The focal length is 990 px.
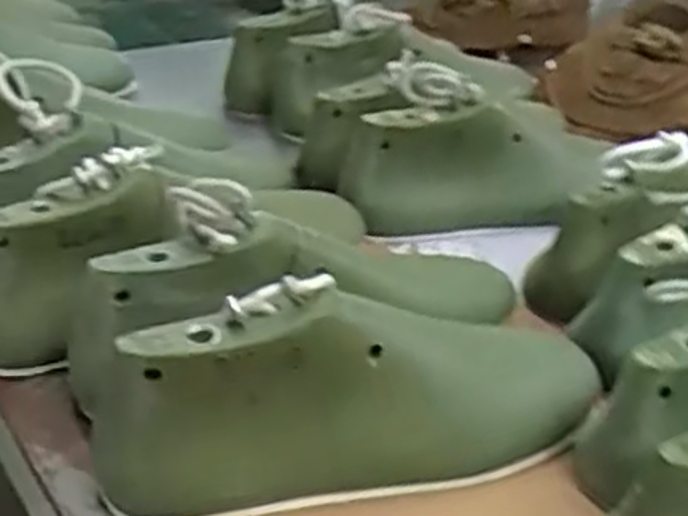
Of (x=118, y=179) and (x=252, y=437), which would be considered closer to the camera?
(x=252, y=437)

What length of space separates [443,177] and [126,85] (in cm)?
30.7

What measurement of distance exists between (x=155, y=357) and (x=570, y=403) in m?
0.225

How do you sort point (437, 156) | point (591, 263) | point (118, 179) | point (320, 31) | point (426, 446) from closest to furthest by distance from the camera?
point (426, 446) → point (118, 179) → point (591, 263) → point (437, 156) → point (320, 31)

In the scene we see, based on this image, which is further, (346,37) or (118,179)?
(346,37)

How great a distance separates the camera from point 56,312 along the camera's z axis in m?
0.489

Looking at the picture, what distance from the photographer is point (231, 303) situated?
0.425 m

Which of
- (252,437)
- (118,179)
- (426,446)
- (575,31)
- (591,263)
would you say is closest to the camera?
(252,437)

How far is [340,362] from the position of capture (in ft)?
1.436

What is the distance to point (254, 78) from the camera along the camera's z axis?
83.5cm

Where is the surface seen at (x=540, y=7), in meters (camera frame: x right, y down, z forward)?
(0.206, -0.263, 1.041)

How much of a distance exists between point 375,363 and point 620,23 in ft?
2.063

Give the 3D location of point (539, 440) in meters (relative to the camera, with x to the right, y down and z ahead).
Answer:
(0.098, 0.092, 0.500)

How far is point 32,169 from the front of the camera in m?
0.531

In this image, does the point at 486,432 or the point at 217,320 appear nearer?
the point at 217,320

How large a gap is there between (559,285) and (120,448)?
0.286 m

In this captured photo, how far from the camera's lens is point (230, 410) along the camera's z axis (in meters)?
0.419

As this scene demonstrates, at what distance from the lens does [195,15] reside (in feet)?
3.658

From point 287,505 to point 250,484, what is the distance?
0.023 meters

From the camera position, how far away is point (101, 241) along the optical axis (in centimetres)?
50.1

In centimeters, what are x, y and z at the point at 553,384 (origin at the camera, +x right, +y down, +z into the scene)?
(10.8, 6.5, 51.5)

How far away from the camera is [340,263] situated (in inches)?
20.25

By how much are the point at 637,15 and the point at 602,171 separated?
44.1 cm
